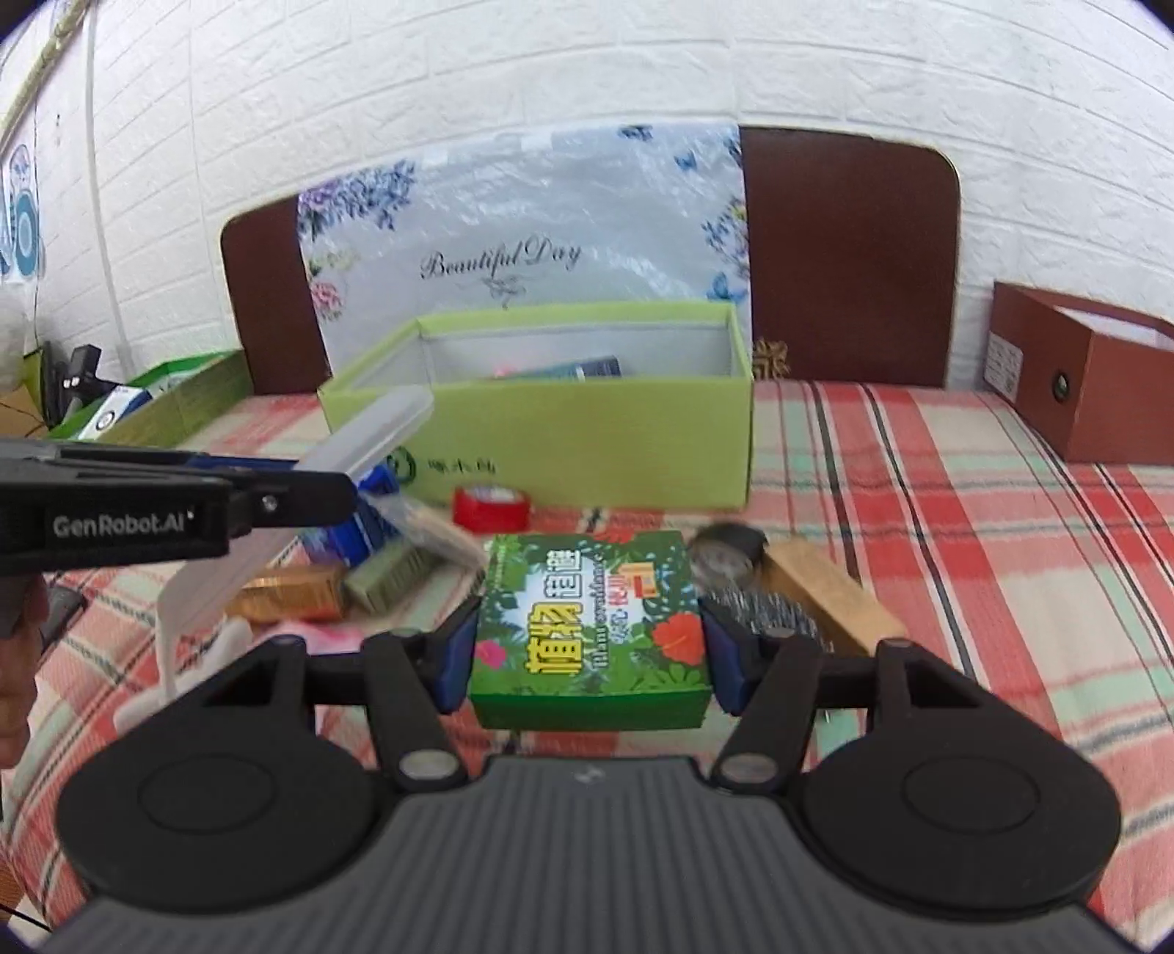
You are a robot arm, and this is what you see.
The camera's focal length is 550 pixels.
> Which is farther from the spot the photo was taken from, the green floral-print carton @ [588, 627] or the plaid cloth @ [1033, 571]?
plaid cloth
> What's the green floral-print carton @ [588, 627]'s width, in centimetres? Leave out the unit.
5.2
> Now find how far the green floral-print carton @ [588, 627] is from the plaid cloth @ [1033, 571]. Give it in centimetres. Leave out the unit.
28.4
